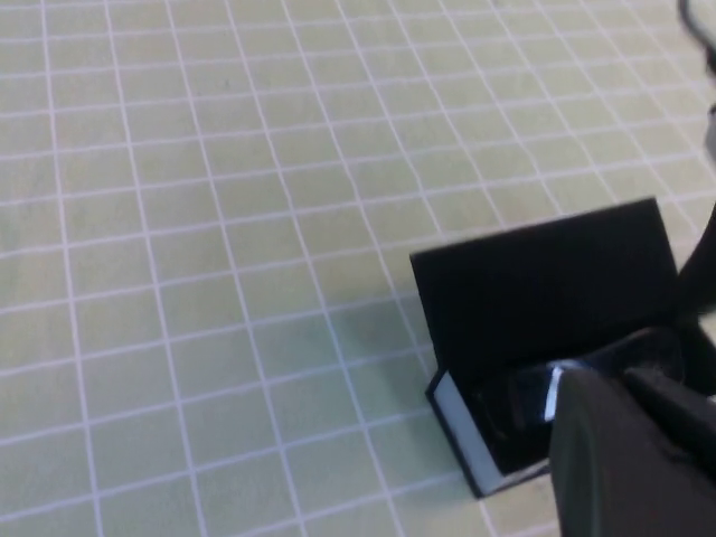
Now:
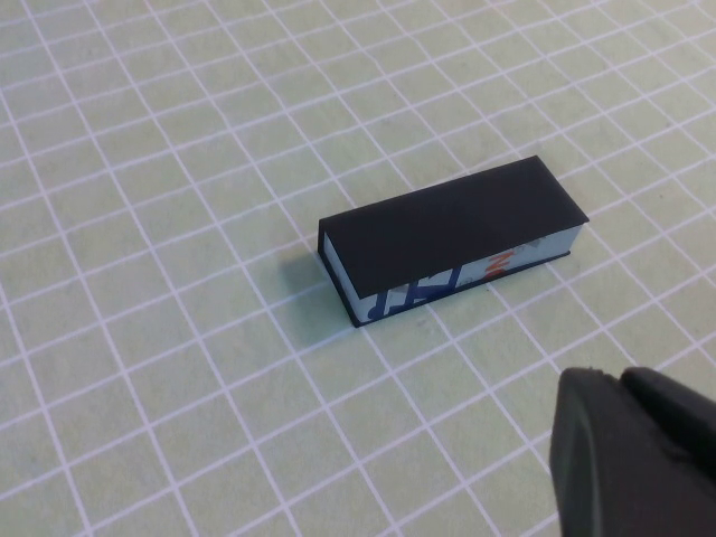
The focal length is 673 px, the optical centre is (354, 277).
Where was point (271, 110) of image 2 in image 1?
[407, 187]
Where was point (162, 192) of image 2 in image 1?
[272, 260]
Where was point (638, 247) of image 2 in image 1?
out of view
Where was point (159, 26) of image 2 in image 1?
[304, 64]
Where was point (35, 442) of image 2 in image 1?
out of view
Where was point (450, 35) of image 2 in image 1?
[621, 139]
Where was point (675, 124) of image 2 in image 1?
out of view
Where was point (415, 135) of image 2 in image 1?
hidden
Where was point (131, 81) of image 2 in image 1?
[263, 121]
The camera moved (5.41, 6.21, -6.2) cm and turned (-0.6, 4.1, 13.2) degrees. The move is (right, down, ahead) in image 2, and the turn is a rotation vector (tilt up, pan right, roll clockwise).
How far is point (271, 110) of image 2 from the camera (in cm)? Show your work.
Match in image 1: (407, 187)
Lens distortion: small
With the camera's turn undone = (407, 187) rotated by (0.6, -4.1, -13.2) degrees = (336, 176)
Parallax in y = 176 - 110 = 66 px
Pixels from centre = 176 - 277 = -101 px
Depth = (focal length * move down - pixels from centre * move ahead) / parallax = (673 * 6.21 - (-101) * (-6.2)) / 66 = (4179.33 - 626.2) / 66 = 3553.13 / 66 = 53.8 cm
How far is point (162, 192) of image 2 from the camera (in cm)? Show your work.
Match in image 1: (272, 260)
Lens distortion: small
With the camera's turn undone = (272, 260) rotated by (0.6, -4.1, -13.2) degrees = (220, 278)
Parallax in y = 278 - 192 = 86 px
Pixels from centre = 278 - 277 = 1 px
Depth = (focal length * move down - pixels from centre * move ahead) / parallax = (673 * 6.21 - 1 * (-6.2)) / 86 = (4179.33 - (-6.2)) / 86 = 4185.53 / 86 = 48.7 cm
